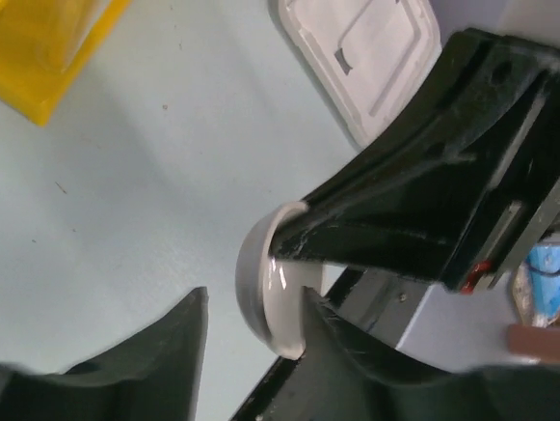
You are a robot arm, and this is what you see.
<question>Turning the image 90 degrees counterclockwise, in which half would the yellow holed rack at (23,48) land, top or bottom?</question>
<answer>bottom</answer>
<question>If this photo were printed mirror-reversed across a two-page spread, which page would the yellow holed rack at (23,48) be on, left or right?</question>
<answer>right</answer>
